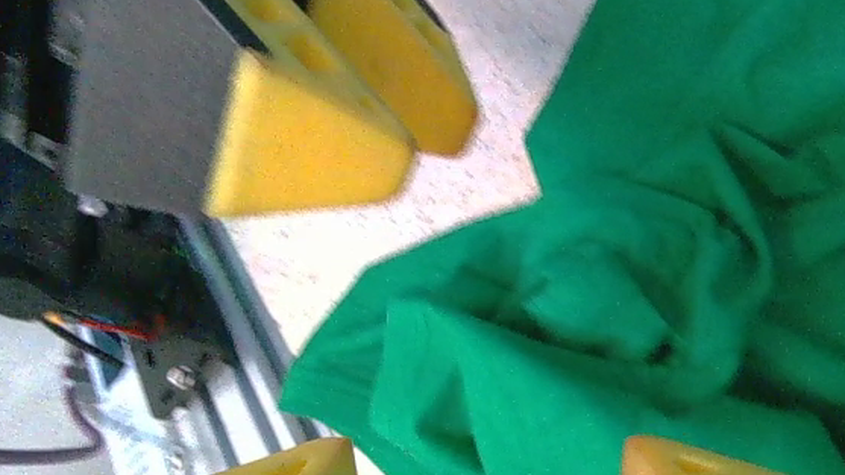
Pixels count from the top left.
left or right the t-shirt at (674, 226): right
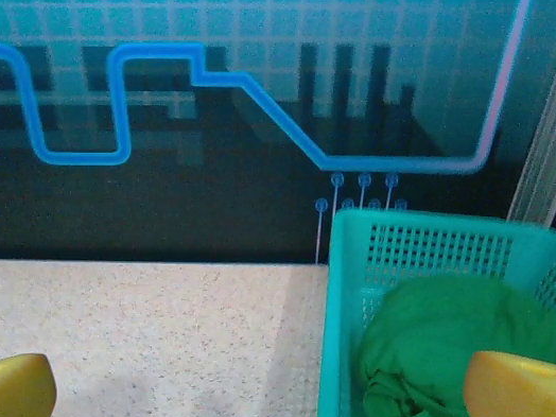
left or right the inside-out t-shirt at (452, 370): right
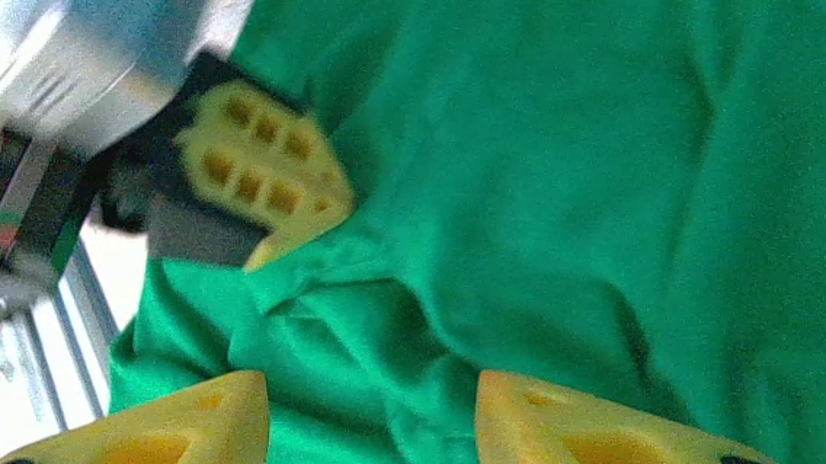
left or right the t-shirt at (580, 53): right
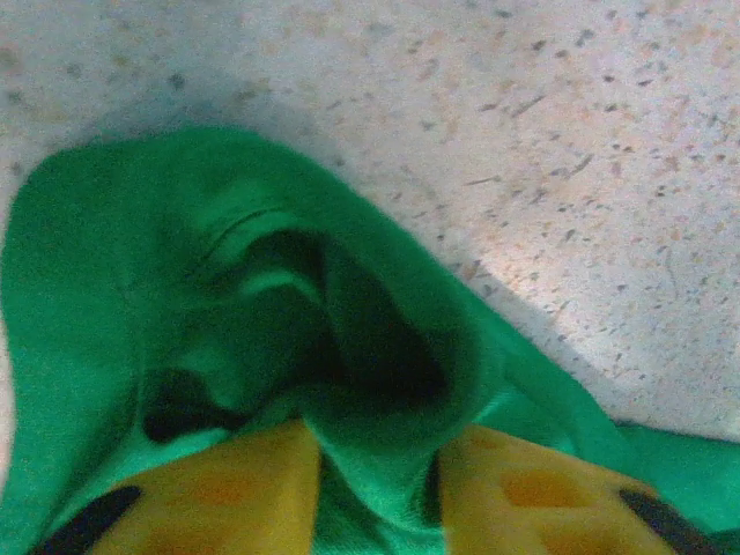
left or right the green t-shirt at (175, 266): left
